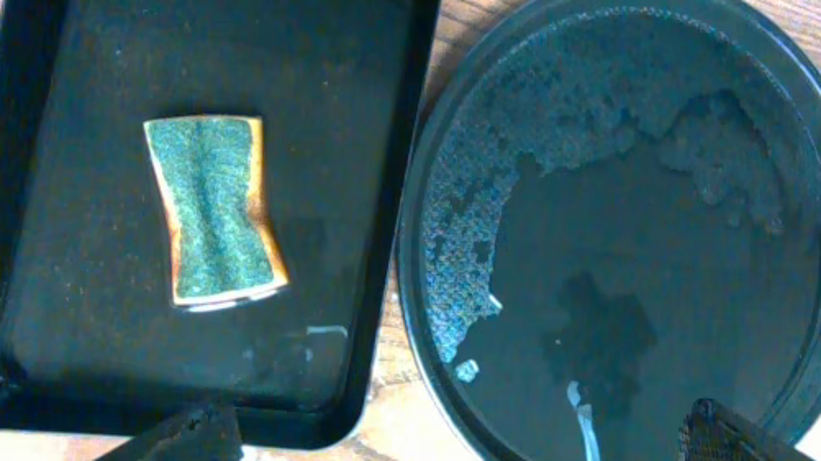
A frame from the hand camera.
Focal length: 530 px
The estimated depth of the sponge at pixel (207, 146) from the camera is 26 centimetres.
